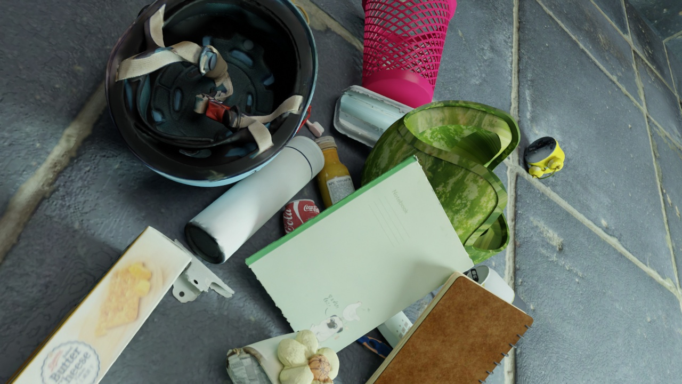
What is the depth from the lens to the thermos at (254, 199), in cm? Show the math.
Edge pixels: (193, 252), (321, 150)
Real size across the view ≈ 22.3 cm
Apparent size = √((321 − 193)² + (252 − 150)²) = 164 px
Focal length ≈ 490 px
Depth = focal length × real size / apparent size = 490 × 22.3 / 164 = 66.6 cm
